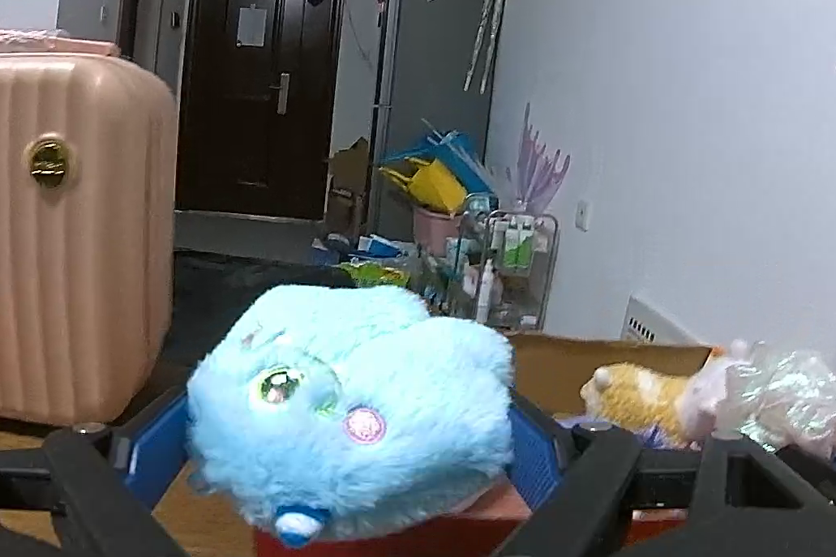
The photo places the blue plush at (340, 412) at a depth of 12.9 cm.
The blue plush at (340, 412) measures 7.2 cm across.
